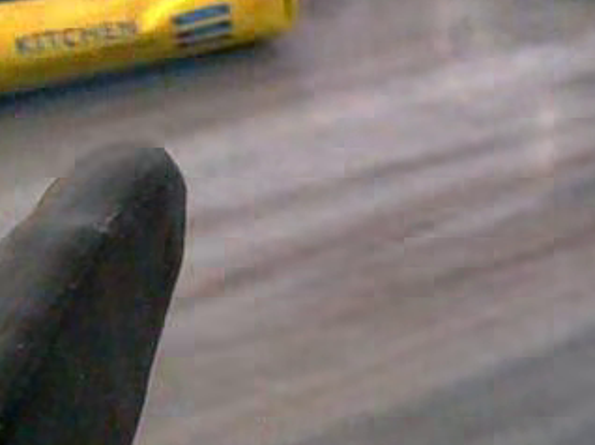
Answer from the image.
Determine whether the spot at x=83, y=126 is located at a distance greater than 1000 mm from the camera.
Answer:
Nope.
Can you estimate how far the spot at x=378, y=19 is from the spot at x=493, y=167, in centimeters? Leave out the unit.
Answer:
22
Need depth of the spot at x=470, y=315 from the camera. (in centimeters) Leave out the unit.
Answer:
25
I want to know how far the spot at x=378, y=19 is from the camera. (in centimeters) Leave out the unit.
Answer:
51
